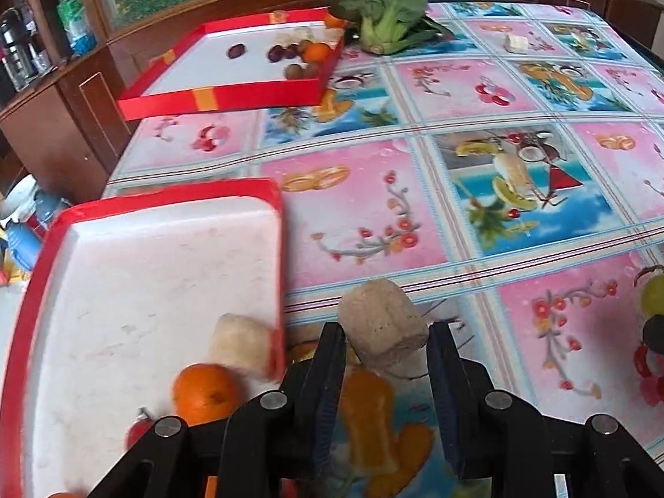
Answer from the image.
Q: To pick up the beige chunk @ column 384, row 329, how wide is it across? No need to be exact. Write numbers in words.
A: twenty-four millimetres
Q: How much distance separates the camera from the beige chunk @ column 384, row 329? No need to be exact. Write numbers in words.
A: one hundred seven millimetres
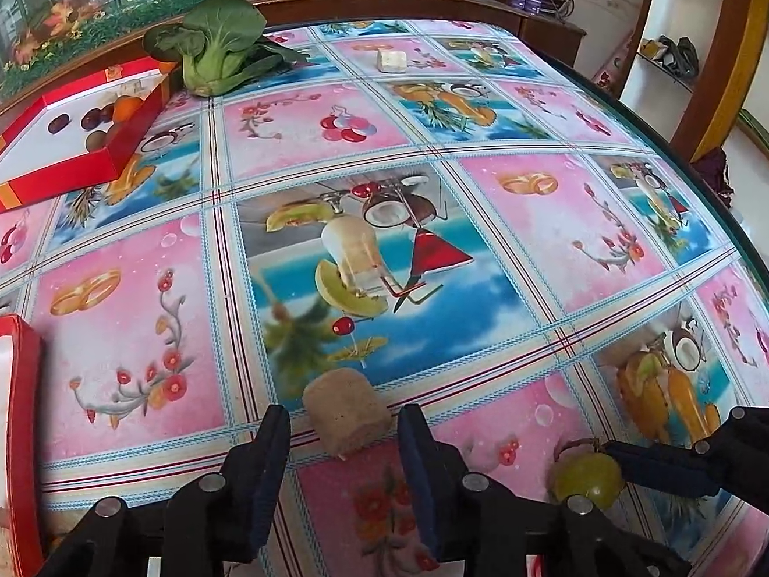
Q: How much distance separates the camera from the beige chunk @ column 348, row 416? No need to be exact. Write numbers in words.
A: one hundred ten millimetres
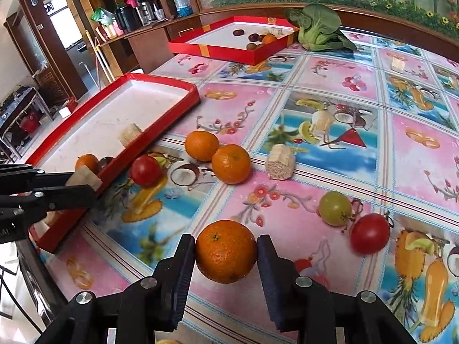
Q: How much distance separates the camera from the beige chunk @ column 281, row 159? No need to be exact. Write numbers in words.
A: one hundred eighty-three millimetres
